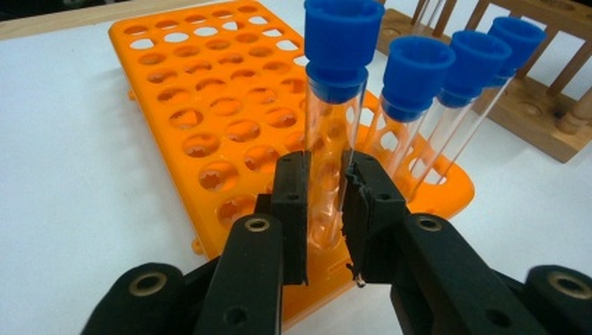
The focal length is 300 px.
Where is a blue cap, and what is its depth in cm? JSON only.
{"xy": [422, 57], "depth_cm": 8.1}
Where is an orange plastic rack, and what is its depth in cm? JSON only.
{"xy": [212, 59], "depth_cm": 20.1}
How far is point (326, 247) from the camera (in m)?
0.100
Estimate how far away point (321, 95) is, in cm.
6.3
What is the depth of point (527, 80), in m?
0.274
